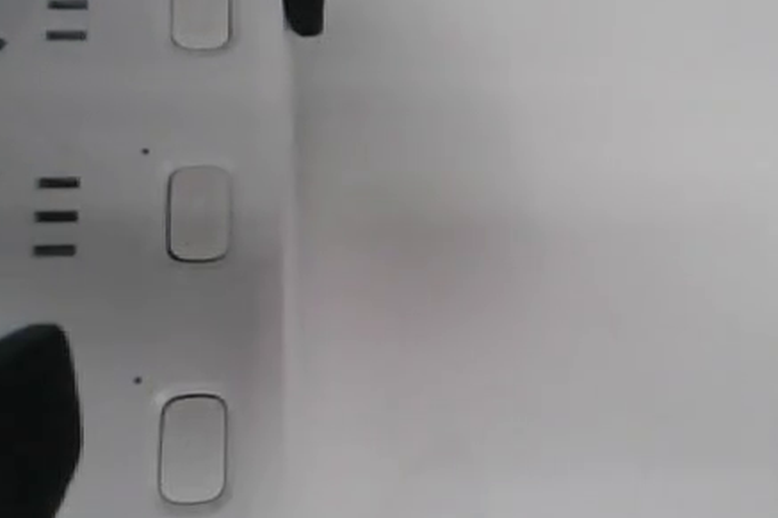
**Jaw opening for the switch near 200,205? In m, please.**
0.011m

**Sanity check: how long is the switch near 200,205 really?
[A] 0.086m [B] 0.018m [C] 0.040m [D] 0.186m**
[B]

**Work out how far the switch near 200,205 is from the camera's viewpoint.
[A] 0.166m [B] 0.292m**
[A]

